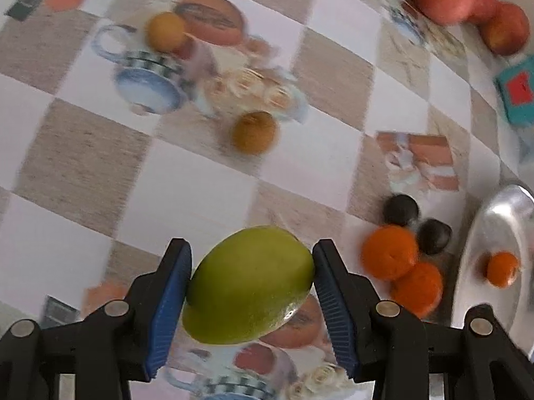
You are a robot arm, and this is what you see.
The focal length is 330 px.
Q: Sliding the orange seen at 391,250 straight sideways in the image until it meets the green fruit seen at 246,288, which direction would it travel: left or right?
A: left
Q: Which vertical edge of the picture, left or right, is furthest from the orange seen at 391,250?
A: left
